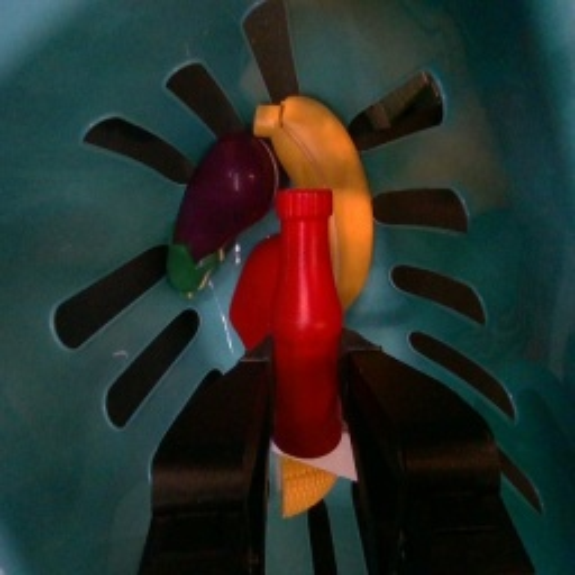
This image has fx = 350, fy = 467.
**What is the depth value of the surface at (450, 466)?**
roughly 7.1 centimeters

